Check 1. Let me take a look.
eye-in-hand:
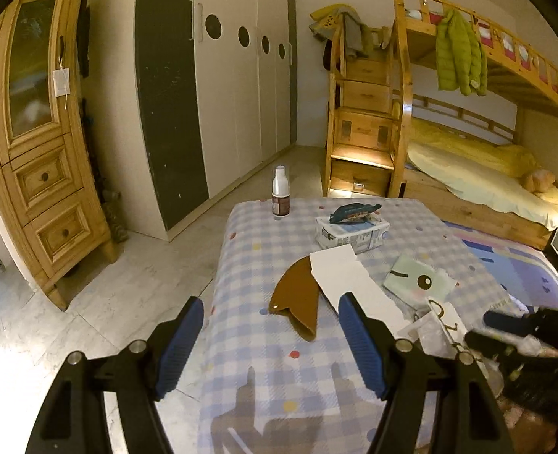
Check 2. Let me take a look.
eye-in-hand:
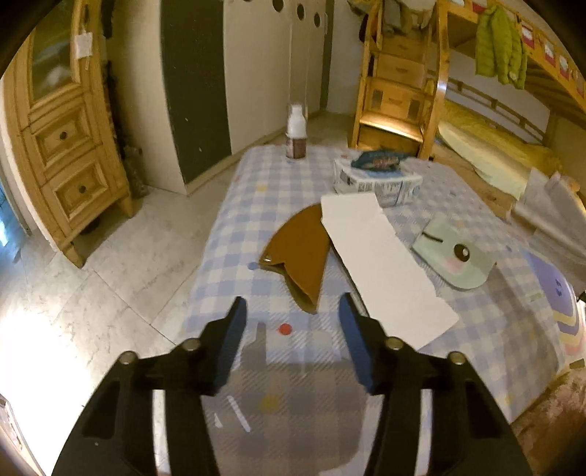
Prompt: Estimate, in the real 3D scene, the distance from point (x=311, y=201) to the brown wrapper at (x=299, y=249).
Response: The segment joining point (x=311, y=201) and the brown wrapper at (x=299, y=249) has a length of 9.3 cm.

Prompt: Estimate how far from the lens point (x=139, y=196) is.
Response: Point (x=139, y=196) is at a depth of 103.3 cm.

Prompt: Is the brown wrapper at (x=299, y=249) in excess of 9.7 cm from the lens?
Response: yes

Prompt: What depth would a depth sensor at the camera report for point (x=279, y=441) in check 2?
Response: Along the camera's viewing axis, point (x=279, y=441) in check 2 is 9.9 cm out.

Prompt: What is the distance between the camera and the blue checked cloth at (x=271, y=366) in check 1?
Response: The distance from the camera to the blue checked cloth at (x=271, y=366) in check 1 comes out to 19.9 cm.

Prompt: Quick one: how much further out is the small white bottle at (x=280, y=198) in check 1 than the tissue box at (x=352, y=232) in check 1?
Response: Behind the tissue box at (x=352, y=232) in check 1, at a greater camera distance, sits the small white bottle at (x=280, y=198) in check 1, by 9.8 cm.

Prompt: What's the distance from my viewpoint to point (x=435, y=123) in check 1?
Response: The distance from the camera to point (x=435, y=123) in check 1 is 207.2 cm.

